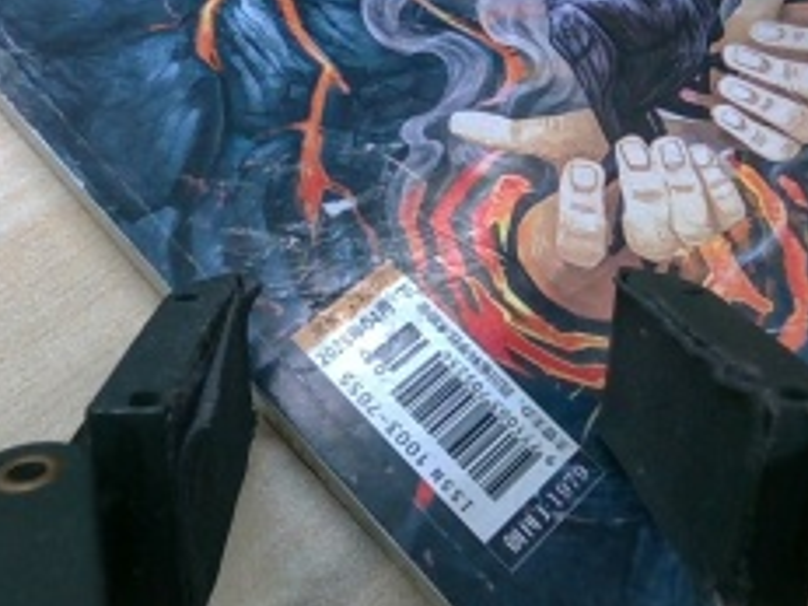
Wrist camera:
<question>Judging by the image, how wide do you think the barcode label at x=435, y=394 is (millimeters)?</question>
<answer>The estimated width of the barcode label at x=435, y=394 is 16 millimeters.</answer>
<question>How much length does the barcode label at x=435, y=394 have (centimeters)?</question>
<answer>Judging from the image, the barcode label at x=435, y=394 is about 3.8 centimeters long.</answer>
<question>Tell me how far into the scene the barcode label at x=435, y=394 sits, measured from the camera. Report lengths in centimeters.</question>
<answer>The barcode label at x=435, y=394 appears at a camera distance of 9.7 centimeters.</answer>
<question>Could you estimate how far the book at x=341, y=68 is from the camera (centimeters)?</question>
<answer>The camera sees the book at x=341, y=68 at a depth of 13.2 centimeters.</answer>
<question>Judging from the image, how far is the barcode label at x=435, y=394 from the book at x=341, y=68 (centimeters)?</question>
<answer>The 3D distance between the barcode label at x=435, y=394 and the book at x=341, y=68 comes to 6.3 centimeters.</answer>
